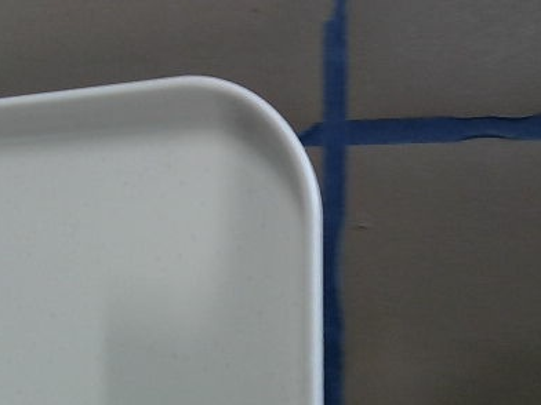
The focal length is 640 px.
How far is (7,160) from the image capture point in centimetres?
23.7

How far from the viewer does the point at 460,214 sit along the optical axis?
254 millimetres

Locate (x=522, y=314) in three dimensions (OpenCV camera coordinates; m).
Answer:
(0.096, 0.043, 0.244)

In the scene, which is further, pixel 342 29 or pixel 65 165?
pixel 342 29

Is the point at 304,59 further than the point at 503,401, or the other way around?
the point at 304,59

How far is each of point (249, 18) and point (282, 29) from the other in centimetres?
1.6

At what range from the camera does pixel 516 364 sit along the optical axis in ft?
0.80

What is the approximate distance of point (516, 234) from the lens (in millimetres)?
247

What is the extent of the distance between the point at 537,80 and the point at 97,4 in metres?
0.20

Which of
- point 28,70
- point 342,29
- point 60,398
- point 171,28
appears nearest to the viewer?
point 60,398

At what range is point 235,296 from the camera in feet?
0.71

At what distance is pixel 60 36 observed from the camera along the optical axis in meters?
0.31

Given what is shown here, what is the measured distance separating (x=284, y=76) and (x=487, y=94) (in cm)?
8.3

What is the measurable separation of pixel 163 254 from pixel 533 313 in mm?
141

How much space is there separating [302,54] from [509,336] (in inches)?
5.62

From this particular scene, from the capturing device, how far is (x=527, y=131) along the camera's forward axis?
0.25m

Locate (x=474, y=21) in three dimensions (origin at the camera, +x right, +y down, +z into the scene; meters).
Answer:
(0.080, -0.071, 0.258)

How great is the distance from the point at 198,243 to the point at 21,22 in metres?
0.18

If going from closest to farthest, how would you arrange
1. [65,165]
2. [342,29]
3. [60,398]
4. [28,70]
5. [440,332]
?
1. [60,398]
2. [65,165]
3. [440,332]
4. [342,29]
5. [28,70]

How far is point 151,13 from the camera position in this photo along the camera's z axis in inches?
11.81

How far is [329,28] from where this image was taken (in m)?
0.28

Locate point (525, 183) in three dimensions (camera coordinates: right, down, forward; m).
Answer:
(0.097, -0.007, 0.247)

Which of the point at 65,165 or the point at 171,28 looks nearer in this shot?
the point at 65,165
